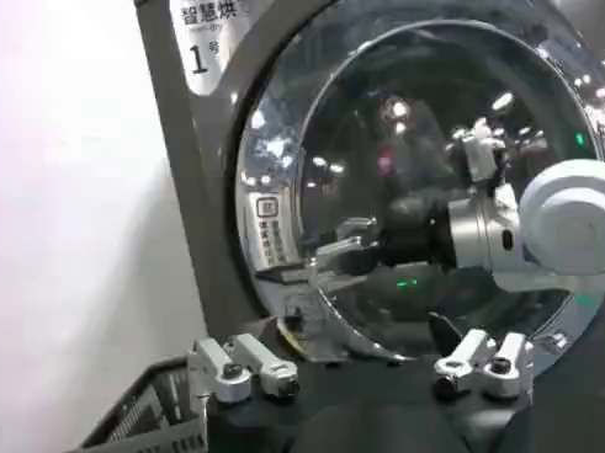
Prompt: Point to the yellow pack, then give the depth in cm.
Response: Can't see any yellow pack

Prompt: Give the pixel coordinates of the door.
Response: x=436, y=185

Prompt: Could you tell me how far apart the spot at pixel x=150, y=256 and the spot at pixel x=402, y=169 really are?
Response: 99.3 cm

Prompt: The spot at pixel x=279, y=54 and the spot at pixel x=507, y=42: distance?
Response: 28.6 cm

